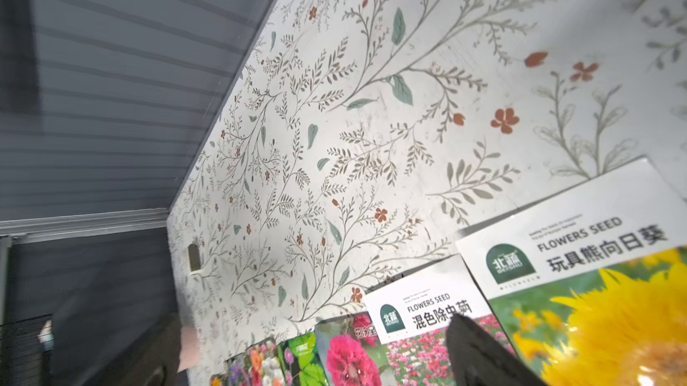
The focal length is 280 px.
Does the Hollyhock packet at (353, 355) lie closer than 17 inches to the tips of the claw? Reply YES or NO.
YES
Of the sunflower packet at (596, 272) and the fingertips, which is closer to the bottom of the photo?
the fingertips
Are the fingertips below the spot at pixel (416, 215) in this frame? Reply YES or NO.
YES
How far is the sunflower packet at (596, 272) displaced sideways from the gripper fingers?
6.4 inches right
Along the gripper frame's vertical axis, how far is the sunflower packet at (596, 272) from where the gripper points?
1.2 inches down
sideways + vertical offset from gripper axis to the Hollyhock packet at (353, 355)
1.5 inches right, 8.3 inches down
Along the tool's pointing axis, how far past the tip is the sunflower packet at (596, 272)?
2.3 inches
